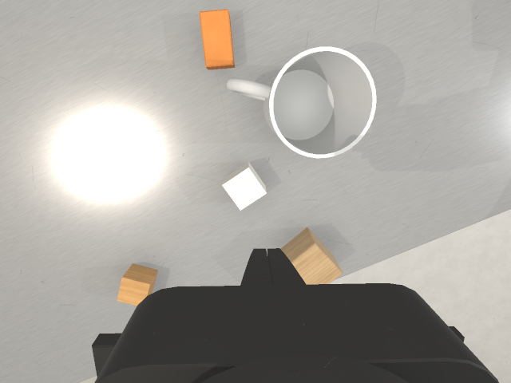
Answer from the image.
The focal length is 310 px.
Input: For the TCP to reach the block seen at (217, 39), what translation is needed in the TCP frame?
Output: 3.7 cm to the left / 14.1 cm up / 17.2 cm forward
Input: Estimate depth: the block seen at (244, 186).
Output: 32.1 cm
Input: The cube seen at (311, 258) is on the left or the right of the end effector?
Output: right
